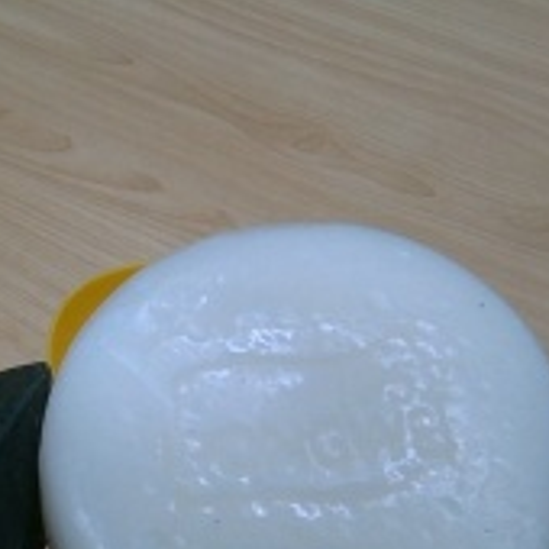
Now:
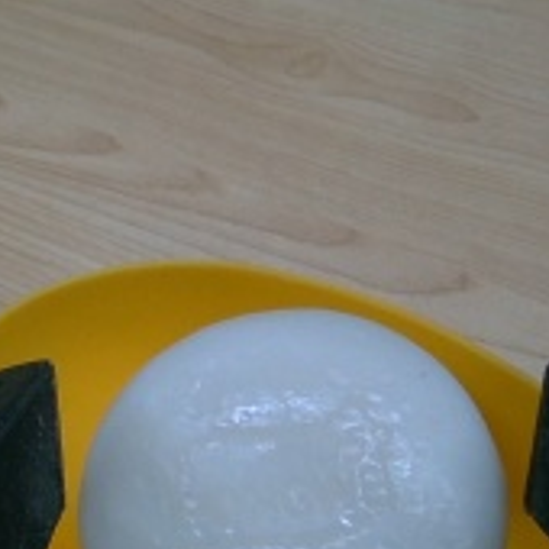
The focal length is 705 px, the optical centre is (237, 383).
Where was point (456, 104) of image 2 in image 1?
[419, 183]
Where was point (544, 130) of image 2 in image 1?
[481, 208]
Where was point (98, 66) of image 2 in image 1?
[149, 126]
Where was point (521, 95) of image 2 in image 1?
[468, 181]
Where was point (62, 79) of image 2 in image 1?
[120, 133]
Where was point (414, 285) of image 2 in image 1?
hidden
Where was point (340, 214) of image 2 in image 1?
hidden
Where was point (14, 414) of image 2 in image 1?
on the gripper
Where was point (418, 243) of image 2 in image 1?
hidden
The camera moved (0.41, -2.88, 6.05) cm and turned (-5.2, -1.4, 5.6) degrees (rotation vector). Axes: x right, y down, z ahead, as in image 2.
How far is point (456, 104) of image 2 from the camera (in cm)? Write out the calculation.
In image 1: (419, 183)
Lens distortion: small
Corrected for the turn = (419, 183) rotated by (5.2, 1.4, -5.6) degrees = (419, 92)
Parallax in x = 419 - 456 = -37 px
Pixels from centre = 419 - 237 = 182 px
Depth = (focal length * move right - pixels from centre * move ahead) / parallax = (705 * 0.41 - 182 * 6.05) / (-37) = (289.05 - 1101.1) / (-37) = -812.05 / (-37) = 21.9 cm
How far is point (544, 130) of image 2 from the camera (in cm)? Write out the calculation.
In image 1: (481, 208)
Lens distortion: small
Corrected for the turn = (481, 208) rotated by (5.2, 1.4, -5.6) degrees = (486, 112)
Parallax in x = 486 - 544 = -58 px
Pixels from centre = 486 - 237 = 249 px
Depth = (focal length * move right - pixels from centre * move ahead) / parallax = (705 * 0.41 - 249 * 6.05) / (-58) = (289.05 - 1506.45) / (-58) = -1217.4 / (-58) = 21.0 cm
